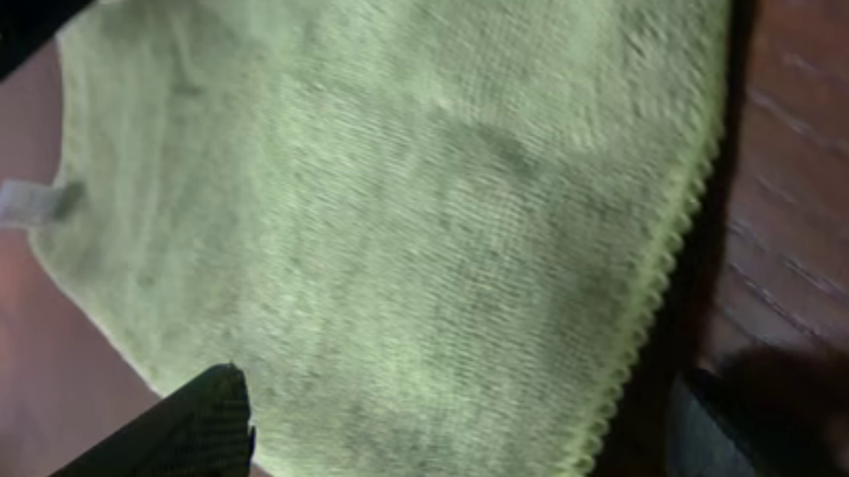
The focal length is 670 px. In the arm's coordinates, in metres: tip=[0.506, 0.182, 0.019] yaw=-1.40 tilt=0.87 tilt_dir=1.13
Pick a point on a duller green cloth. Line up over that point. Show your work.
Duller green cloth: pixel (397, 83)
Where the gripper would land: (544, 389)
Offset right in the image ≈ -0.043 m
Offset up in the image ≈ 0.055 m
Image right, in the arm's axes = (cos(yaw), sin(yaw)) = (cos(-1.40), sin(-1.40)) = (0.170, -0.985)
Image up, in the arm's axes = (-sin(yaw), cos(yaw)) = (0.985, 0.170)
Move = offset right × image right + offset up × image up = -0.043 × (0.170, -0.985) + 0.055 × (0.985, 0.170) = (0.047, 0.052) m
Target = tip + move = (0.506, 0.182) + (0.047, 0.052) = (0.553, 0.234) m
Distance to move = √(0.047² + 0.052²) = 0.070 m
Lined up before moving (within 0.02 m)? 0.070 ≥ 0.02, so no
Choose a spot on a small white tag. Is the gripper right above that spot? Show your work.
Small white tag: pixel (25, 209)
Where the gripper would land: (544, 389)
Offset right in the image ≈ -0.291 m
Offset up in the image ≈ 0.023 m
Image right, in the arm's axes = (cos(yaw), sin(yaw)) = (cos(-1.40), sin(-1.40)) = (0.170, -0.985)
Image up, in the arm's axes = (-sin(yaw), cos(yaw)) = (0.985, 0.170)
Move = offset right × image right + offset up × image up = -0.291 × (0.170, -0.985) + 0.023 × (0.985, 0.170) = (-0.027, 0.291) m
Target = tip + move = (0.506, 0.182) + (-0.027, 0.291) = (0.479, 0.473) m
Distance to move = √((-0.027)² + 0.291²) = 0.292 m
Lined up (within 0.02 m)? 0.292 ≥ 0.02, so no
